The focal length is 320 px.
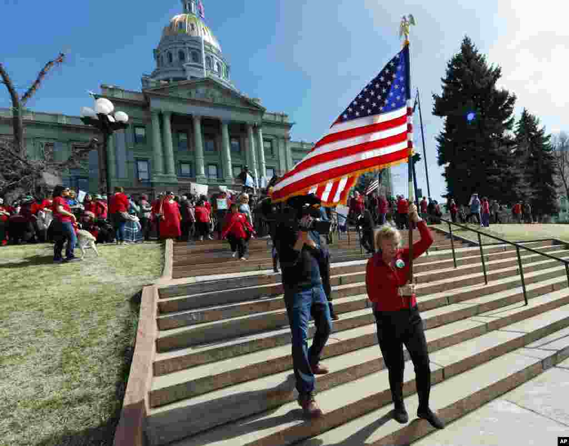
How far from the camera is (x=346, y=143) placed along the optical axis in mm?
4238

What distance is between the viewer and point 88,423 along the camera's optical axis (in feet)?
9.47

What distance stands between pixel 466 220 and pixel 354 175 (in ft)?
65.5

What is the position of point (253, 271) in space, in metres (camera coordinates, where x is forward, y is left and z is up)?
(7.50, 0.73, -1.14)

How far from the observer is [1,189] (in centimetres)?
1425

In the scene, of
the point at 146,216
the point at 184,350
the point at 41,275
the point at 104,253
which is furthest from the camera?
the point at 146,216

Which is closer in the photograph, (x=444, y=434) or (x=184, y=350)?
(x=444, y=434)

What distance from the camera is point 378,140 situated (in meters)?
4.05

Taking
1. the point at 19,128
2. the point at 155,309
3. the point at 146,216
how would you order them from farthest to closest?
the point at 19,128, the point at 146,216, the point at 155,309

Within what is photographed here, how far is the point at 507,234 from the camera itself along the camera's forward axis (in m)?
15.4

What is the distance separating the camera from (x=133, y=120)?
40.6 m

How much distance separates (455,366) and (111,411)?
379 cm

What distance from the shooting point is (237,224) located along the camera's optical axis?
26.5 feet

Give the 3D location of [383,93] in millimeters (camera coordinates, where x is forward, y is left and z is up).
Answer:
(4168, -1277, 1683)

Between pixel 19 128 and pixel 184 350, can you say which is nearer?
pixel 184 350

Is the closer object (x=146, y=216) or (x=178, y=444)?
(x=178, y=444)

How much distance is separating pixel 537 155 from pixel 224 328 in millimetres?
45039

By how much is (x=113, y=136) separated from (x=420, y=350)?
45050 millimetres

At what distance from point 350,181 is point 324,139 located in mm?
709

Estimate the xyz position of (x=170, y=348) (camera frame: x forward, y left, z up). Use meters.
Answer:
(3.96, 1.40, -1.54)

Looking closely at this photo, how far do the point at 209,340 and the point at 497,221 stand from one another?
26.0 m

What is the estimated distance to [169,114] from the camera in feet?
135

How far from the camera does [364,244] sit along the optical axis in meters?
9.64
